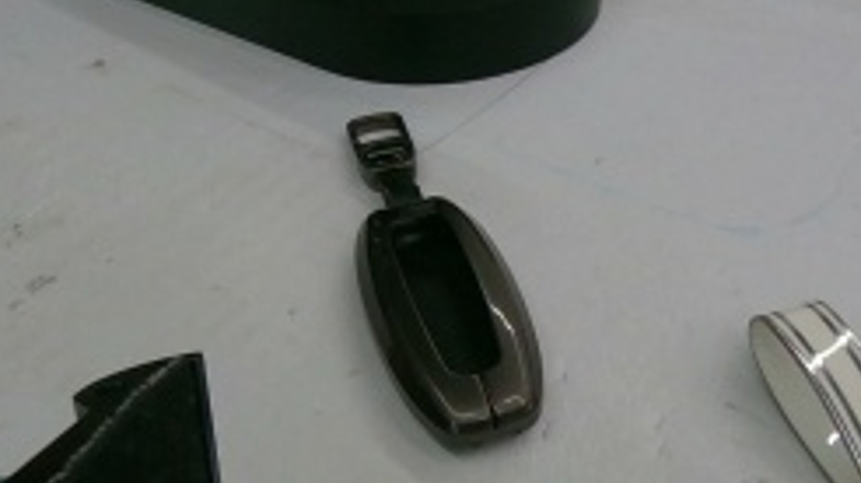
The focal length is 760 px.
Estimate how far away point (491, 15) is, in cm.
29.2
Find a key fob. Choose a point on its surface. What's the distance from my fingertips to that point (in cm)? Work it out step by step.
Where the fingertips would meet: pixel (555, 407), depth ≈ 11.2 cm
Key fob: pixel (442, 299), depth ≈ 20.4 cm
Ahead = object depth - fingertip depth = 20.4 - 11.2 = 9.2 cm
Right of the fingertips ≈ -2.3 cm
Down from the fingertips ≈ -2.2 cm
Straight-line distance = sqrt(ahead^2 + right^2 + down^2) = sqrt(9.2^2 + (-2.3)^2 + (-2.2)^2) = 9.7 cm
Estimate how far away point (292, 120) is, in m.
0.294
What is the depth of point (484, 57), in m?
0.304
